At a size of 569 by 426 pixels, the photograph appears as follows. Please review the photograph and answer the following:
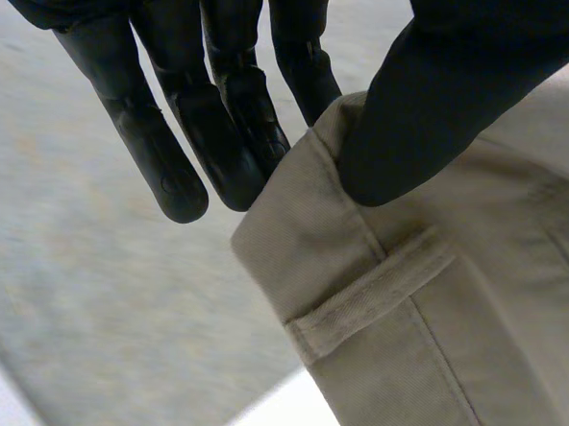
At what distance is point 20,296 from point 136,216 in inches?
8.82

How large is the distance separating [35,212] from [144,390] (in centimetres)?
35.2

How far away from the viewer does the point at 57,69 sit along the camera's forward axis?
64.1 centimetres

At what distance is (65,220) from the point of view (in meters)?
0.630

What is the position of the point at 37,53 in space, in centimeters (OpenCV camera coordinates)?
(-42.2, -27.5, 63.7)

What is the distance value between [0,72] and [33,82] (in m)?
0.053

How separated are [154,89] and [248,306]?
0.422m

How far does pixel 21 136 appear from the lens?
0.626 meters

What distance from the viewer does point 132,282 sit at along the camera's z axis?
0.643 m

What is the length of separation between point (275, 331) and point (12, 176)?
518mm

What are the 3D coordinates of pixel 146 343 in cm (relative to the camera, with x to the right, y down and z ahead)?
(-23.5, 22.4, 64.2)

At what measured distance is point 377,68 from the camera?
0.739m

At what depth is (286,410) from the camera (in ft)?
1.930

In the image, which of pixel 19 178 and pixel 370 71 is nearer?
pixel 19 178

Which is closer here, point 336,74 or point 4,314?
point 4,314

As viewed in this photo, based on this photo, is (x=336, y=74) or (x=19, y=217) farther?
(x=336, y=74)

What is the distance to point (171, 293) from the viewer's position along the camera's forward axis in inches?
25.69

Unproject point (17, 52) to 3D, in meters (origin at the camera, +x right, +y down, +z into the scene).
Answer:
(-0.454, -0.274, 0.632)

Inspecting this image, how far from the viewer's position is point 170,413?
0.643 meters

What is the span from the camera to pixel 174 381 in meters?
0.646

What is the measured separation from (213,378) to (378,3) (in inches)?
30.69
